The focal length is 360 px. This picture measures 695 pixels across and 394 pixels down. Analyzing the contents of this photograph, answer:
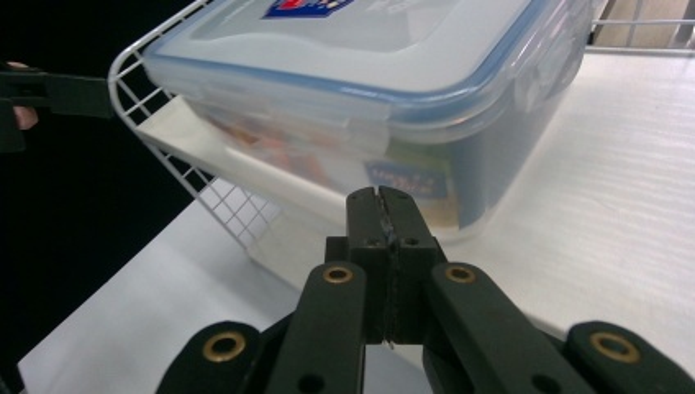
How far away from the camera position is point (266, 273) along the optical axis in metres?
0.416

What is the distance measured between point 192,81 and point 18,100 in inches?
5.25

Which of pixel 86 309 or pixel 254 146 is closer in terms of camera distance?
pixel 254 146

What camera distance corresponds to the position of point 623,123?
154 millimetres

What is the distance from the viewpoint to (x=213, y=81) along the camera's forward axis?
0.483ft

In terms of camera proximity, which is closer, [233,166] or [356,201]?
[356,201]

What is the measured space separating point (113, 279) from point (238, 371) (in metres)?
0.541

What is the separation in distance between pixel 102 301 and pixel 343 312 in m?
0.533

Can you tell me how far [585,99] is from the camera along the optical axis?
169mm

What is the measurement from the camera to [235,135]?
0.194 meters

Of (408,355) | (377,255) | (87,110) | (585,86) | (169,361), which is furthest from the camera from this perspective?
(169,361)

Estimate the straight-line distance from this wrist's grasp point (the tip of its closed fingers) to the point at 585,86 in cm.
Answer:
13.9

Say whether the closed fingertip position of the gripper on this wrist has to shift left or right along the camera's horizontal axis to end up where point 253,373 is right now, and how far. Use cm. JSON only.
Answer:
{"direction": "left", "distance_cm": 2.2}

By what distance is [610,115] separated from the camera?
0.520 ft

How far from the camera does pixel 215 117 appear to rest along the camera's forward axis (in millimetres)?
189

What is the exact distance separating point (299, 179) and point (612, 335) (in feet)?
0.482

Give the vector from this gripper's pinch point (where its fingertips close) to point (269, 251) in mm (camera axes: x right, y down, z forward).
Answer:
(-99, 58, 304)

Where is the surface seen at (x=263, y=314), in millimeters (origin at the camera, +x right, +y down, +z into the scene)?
(-90, 126, 382)

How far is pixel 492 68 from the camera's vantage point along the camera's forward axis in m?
0.093

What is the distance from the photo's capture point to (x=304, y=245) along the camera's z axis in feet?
1.343

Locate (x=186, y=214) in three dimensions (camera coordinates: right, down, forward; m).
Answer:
(-0.241, 0.026, 0.532)

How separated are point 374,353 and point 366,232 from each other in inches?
10.62

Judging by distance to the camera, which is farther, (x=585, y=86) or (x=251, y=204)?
(x=251, y=204)

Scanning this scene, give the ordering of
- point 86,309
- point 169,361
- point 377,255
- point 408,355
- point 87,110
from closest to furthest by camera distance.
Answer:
1. point 377,255
2. point 87,110
3. point 408,355
4. point 169,361
5. point 86,309

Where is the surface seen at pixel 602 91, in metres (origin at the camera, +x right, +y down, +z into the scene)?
(0.122, -0.050, 0.169)

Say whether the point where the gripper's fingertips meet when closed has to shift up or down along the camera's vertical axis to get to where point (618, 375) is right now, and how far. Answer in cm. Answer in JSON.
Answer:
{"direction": "down", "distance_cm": 1.8}

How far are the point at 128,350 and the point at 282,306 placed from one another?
0.627 feet
